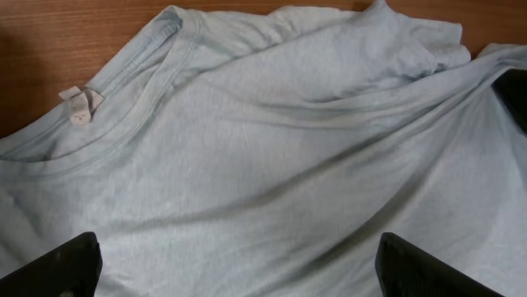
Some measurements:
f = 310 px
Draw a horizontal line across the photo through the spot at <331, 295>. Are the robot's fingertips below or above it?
Above.
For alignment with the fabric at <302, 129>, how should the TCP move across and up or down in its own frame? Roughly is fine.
0.06 meters to the right, 0.06 meters down.
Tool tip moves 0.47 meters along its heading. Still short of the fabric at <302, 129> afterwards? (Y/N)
N.
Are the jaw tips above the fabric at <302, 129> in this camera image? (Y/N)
N.
